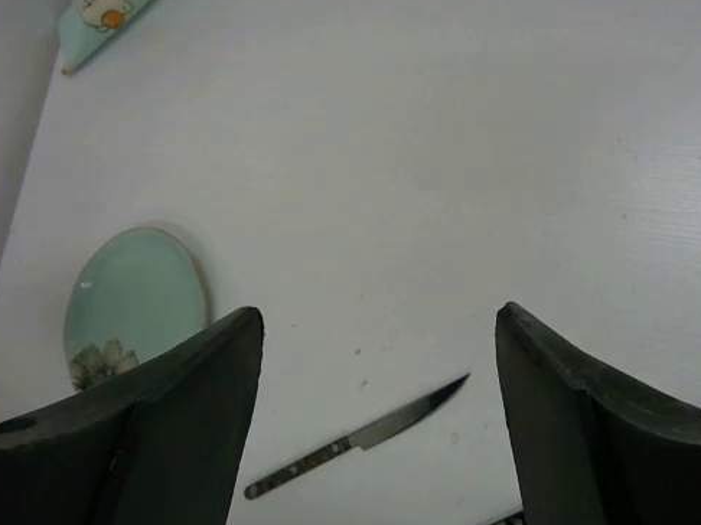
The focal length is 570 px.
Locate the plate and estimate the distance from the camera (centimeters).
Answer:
[137,302], 62.8 centimeters

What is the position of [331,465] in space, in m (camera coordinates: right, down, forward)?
(-0.016, 0.171, 0.491)

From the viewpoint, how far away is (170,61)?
2.197 feet

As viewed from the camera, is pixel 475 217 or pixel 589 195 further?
pixel 475 217

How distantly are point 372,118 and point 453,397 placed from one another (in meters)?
0.256

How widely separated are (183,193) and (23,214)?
0.272 m

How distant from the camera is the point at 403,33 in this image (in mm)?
518

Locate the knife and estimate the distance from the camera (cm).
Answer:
(358, 436), 48.2 cm

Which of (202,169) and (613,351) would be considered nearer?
(613,351)

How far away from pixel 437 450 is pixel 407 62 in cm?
33.6

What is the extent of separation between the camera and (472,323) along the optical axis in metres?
0.449

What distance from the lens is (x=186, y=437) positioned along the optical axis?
0.326ft

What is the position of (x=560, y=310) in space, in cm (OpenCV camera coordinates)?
(15.7, 3.6, 41.7)

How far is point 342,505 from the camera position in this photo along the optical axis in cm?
48.0

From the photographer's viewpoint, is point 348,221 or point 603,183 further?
point 348,221

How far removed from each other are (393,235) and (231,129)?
0.749 ft

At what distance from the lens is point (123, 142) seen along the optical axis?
26.98 inches

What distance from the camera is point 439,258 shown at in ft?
1.543

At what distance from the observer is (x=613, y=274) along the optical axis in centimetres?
40.2
